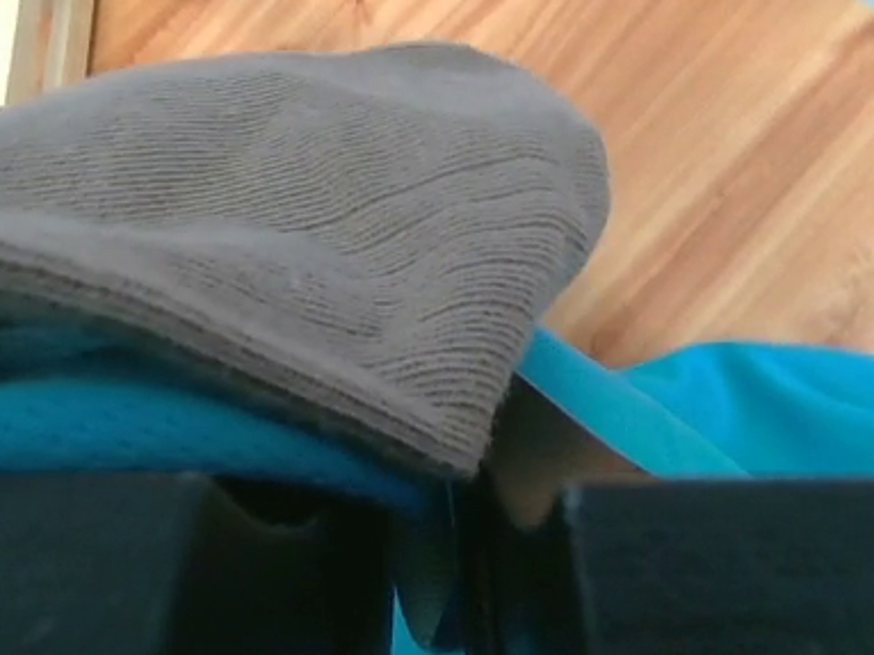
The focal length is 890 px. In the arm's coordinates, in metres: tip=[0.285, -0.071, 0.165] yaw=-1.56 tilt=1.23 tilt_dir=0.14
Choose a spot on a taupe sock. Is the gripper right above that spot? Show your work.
Taupe sock: pixel (240, 217)
Going straight down, the gripper lands at: (426, 331)
Gap right in the image ≈ 0.000 m
Gap up in the image ≈ 0.001 m
Image right, in the arm's axes = (cos(yaw), sin(yaw)) = (cos(-1.56), sin(-1.56)) = (0.011, -1.000)
Image up, in the arm's axes = (-sin(yaw), cos(yaw)) = (1.000, 0.011)
Move = gap right · image right + gap up · image up = 0.000 · (0.011, -1.000) + 0.001 · (1.000, 0.011) = (0.001, 0.000) m
Goal = tip + move = (0.285, -0.071) + (0.001, 0.000) = (0.286, -0.071) m
Length of the move = √(0.001² + 0.000²) = 0.001 m
Lined up (within 0.02 m)? 0.001 < 0.02, so yes
